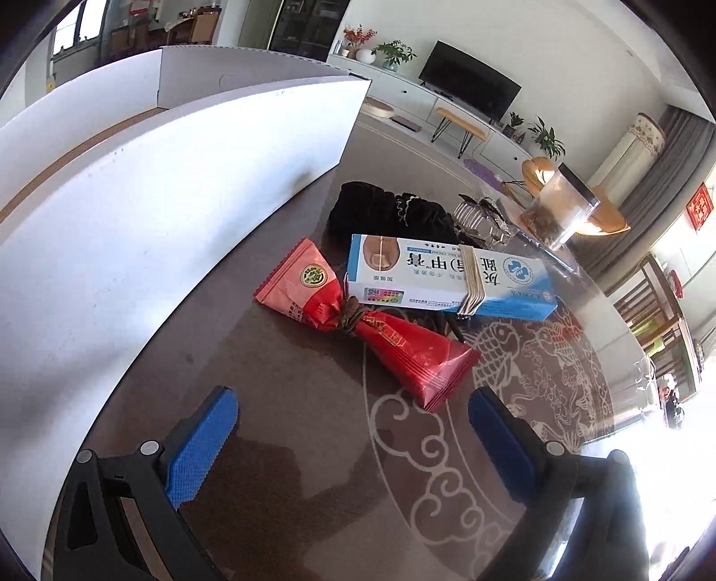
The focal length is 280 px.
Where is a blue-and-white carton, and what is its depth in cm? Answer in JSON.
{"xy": [389, 271], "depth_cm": 15.6}
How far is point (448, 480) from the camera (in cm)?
13.0
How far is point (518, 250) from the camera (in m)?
0.306
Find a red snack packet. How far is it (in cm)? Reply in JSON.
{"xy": [431, 364], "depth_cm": 13.4}
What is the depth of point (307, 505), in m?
0.104
